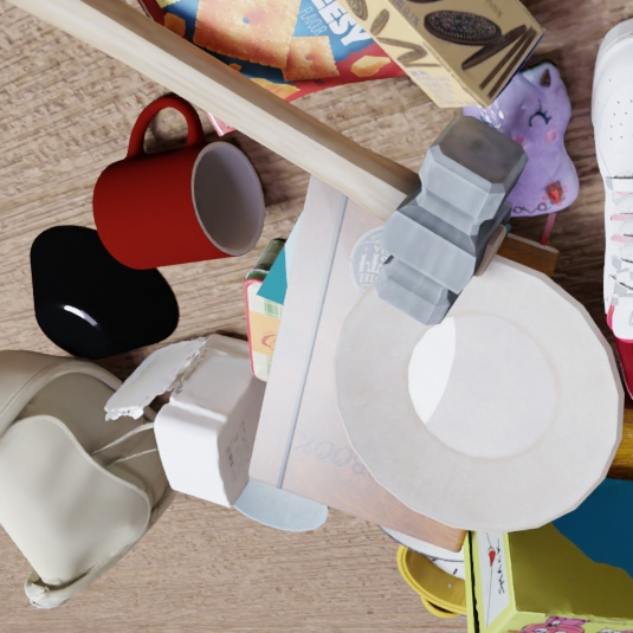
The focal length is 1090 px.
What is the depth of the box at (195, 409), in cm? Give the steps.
Opposite edges: (214, 333), (214, 504)
Real size ≈ 13.4 cm
Size in the image = 504 − 333 = 171 px
Distance from the camera = focal length × real size ÷ size in the image = 1090 × 13.4 ÷ 171 = 85.4 cm
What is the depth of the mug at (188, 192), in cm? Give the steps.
Opposite edges: (173, 93), (173, 266)
Real size ≈ 11.2 cm
Size in the image = 266 − 93 = 173 px
Distance from the camera = focal length × real size ÷ size in the image = 1090 × 11.2 ÷ 173 = 70.6 cm
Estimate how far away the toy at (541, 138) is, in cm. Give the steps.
Opposite edges: (509, 82), (569, 206)
Real size ≈ 7.9 cm
Size in the image = √((569 − 509)² + (206 − 82)²) = 138 px
Distance from the camera = focal length × real size ÷ size in the image = 1090 × 7.9 ÷ 138 = 62.4 cm
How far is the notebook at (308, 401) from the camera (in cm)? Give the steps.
Opposite edges: (312, 178), (410, 544)
Real size ≈ 25.2 cm
Size in the image = √((410 − 312)² + (544 − 178)²) = 379 px
Distance from the camera = focal length × real size ÷ size in the image = 1090 × 25.2 ÷ 379 = 72.5 cm
